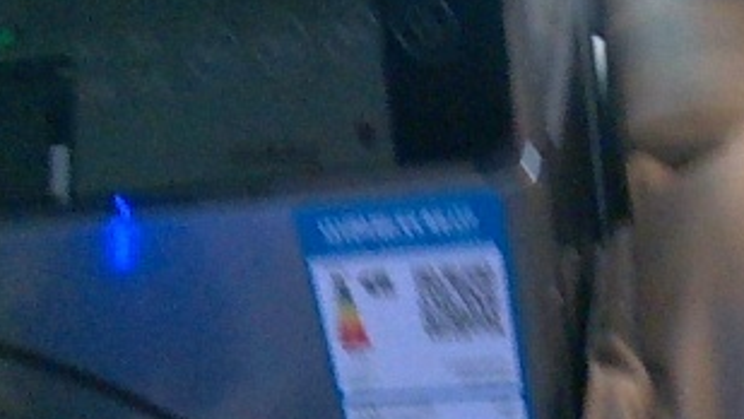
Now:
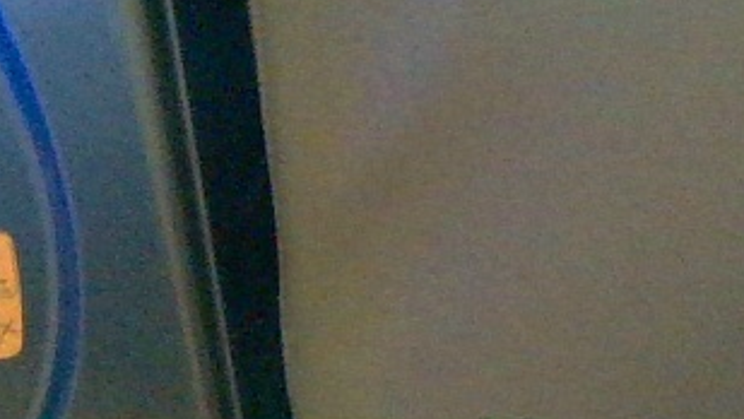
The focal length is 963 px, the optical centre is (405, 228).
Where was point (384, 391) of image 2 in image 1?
out of view
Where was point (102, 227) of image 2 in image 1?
out of view
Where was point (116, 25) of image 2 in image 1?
out of view
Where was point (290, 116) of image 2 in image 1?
out of view
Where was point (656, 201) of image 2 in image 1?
out of view
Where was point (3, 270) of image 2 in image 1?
out of view
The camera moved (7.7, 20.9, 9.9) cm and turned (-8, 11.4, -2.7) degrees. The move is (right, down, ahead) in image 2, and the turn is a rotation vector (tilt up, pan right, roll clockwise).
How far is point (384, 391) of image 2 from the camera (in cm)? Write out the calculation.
Same point in image 1: out of view, so can't triangulate
Depth ≈ 42.9 cm
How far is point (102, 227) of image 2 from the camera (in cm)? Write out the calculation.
Same point in image 1: out of view, so can't triangulate
Depth ≈ 36.4 cm
